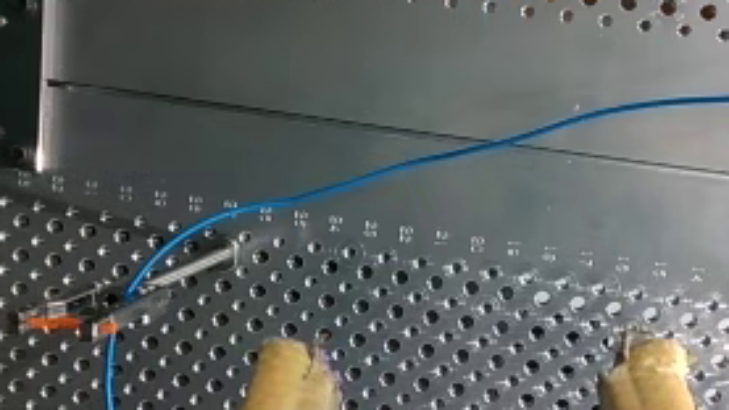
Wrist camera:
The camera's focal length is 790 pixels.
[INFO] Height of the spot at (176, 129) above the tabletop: 0.00 meters
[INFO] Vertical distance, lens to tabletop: 0.43 meters
